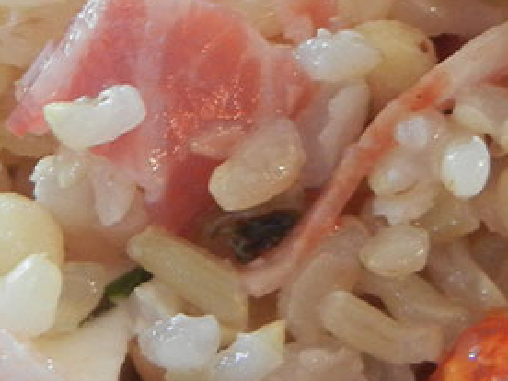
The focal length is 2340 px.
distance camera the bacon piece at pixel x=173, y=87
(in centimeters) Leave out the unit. 13.8
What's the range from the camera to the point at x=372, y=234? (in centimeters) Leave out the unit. 14.0
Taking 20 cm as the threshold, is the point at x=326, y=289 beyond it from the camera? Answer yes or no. no
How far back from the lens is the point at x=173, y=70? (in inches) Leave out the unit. 5.4
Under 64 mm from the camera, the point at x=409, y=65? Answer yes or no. no
